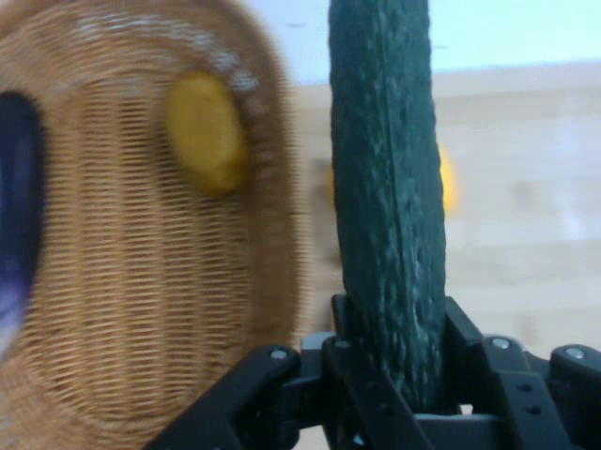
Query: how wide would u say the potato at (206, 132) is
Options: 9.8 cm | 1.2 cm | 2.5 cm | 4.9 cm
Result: 4.9 cm
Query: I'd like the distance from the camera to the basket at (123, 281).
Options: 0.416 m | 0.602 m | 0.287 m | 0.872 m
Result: 0.416 m
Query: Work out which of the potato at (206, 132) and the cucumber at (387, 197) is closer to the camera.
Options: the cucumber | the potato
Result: the cucumber
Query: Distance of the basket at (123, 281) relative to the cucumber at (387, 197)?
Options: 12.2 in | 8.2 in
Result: 12.2 in
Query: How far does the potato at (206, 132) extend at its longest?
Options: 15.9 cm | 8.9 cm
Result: 8.9 cm
